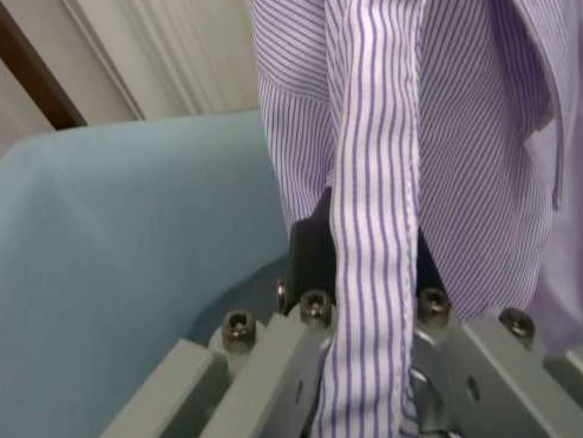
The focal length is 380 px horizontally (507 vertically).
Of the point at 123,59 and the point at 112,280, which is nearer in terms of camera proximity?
the point at 112,280

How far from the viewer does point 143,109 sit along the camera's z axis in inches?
41.90

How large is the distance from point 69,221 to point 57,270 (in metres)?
0.065

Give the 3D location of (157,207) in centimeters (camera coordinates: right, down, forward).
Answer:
(-21.4, -1.4, 62.7)

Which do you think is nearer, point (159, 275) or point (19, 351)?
point (19, 351)

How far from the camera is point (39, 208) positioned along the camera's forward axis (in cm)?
56.3

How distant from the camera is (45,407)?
48.9 centimetres

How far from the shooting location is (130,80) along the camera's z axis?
3.365 ft

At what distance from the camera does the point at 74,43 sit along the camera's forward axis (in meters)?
0.941

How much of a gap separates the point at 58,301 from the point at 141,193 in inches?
6.31

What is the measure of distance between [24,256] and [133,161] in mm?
171

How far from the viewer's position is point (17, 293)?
0.501 metres

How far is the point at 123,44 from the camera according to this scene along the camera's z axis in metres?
0.991

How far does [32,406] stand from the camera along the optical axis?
476mm

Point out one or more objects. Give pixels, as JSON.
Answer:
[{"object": "striped cloth", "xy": [375, 109]}]

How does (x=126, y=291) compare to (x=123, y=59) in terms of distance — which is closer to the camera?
(x=126, y=291)

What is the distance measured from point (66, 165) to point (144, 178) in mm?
120

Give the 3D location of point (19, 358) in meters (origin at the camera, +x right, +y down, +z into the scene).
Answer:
(-0.329, 0.127, 0.480)
